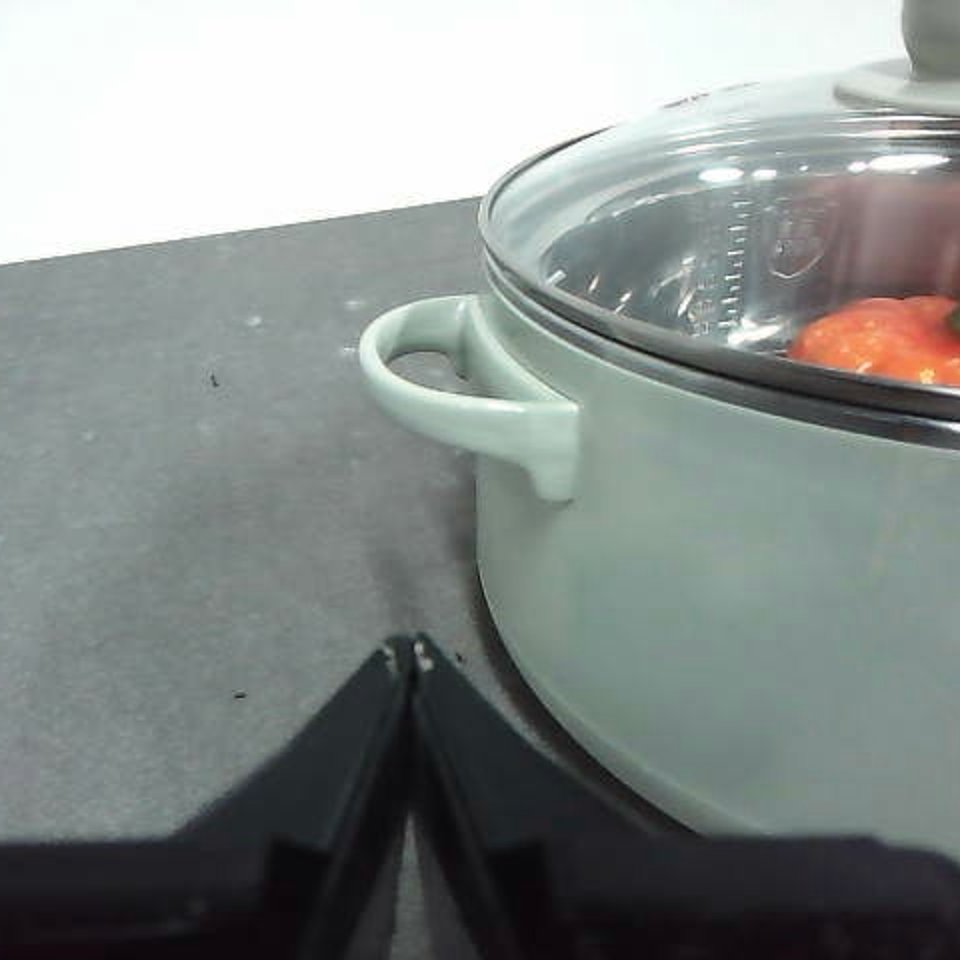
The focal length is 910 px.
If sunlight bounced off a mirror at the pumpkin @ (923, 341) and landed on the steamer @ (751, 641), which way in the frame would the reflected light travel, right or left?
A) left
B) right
A
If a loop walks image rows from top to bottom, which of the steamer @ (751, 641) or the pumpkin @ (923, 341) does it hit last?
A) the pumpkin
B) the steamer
B
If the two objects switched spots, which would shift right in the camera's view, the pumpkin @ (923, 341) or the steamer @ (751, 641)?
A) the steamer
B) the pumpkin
A
